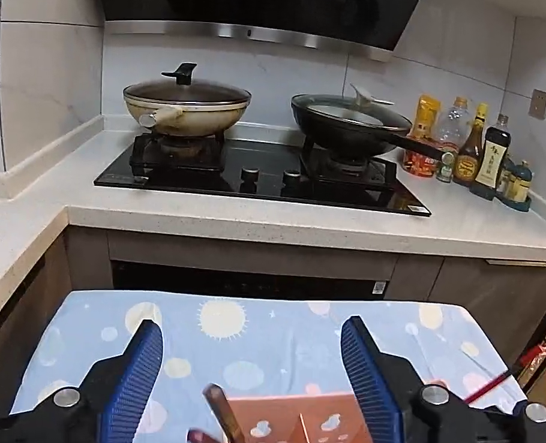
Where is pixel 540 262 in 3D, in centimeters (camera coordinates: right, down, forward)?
(71.2, 10.4, 78.5)

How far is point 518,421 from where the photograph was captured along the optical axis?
0.207 feet

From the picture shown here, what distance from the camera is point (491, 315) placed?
0.87 m

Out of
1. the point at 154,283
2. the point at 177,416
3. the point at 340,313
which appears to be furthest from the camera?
the point at 154,283

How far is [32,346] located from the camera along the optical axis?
48.9 centimetres

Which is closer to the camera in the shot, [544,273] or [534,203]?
[544,273]

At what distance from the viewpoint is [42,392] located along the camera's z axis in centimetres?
32.8

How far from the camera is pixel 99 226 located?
639 mm

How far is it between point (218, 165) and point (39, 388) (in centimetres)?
64.8

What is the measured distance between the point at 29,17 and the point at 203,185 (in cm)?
53.9

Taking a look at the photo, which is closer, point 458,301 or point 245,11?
point 458,301

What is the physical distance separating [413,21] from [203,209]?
0.96 m

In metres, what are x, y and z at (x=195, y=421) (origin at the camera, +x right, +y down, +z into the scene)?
(-0.081, 0.215, 0.348)

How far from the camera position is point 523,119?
1067 mm

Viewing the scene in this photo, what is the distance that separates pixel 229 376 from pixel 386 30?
101.0 centimetres

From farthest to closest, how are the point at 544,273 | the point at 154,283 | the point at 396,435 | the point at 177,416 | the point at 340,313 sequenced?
the point at 544,273 > the point at 154,283 > the point at 340,313 > the point at 177,416 > the point at 396,435

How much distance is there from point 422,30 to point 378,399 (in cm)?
129.5

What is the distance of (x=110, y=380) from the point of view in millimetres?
77

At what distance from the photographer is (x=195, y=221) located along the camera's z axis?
0.65 m

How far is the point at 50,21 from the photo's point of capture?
63.7cm

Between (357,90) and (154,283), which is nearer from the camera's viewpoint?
(154,283)

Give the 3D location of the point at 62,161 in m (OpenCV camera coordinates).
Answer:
(-0.526, -0.153, 0.810)
